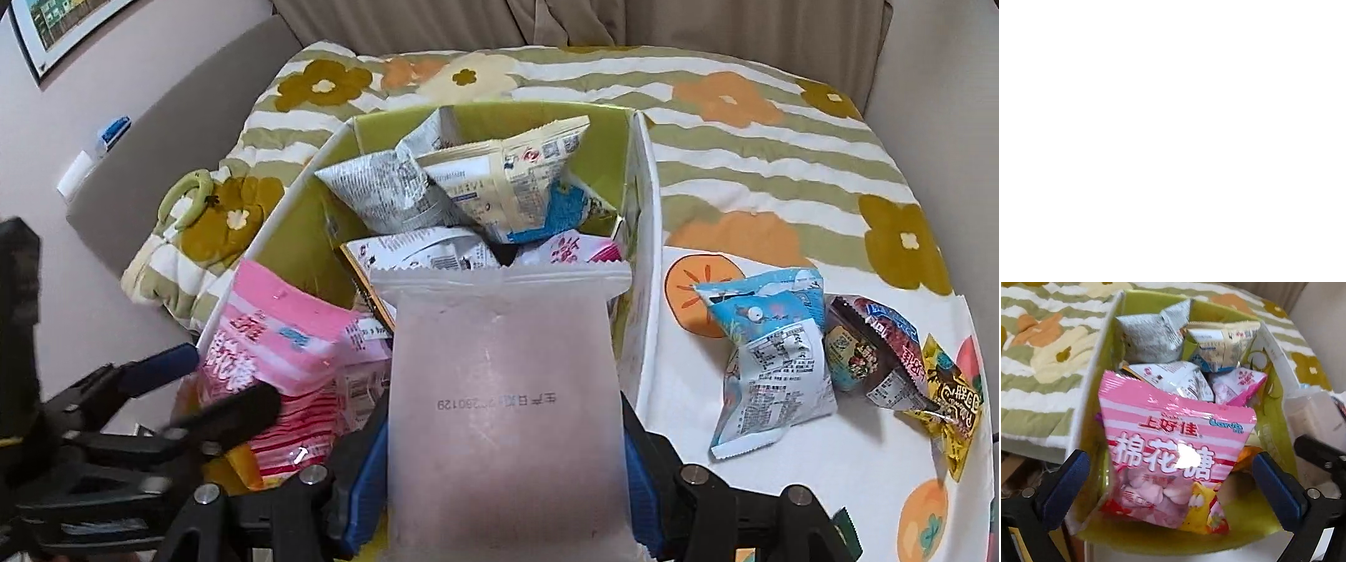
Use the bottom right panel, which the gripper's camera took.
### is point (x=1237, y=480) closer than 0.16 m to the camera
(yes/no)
No

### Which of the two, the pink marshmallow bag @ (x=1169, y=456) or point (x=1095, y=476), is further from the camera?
point (x=1095, y=476)

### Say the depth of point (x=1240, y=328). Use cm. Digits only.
24.0

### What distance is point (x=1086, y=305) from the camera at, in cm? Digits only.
64.4

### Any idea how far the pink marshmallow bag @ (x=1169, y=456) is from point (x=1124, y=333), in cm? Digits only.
17.0

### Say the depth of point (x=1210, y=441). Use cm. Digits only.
11.2

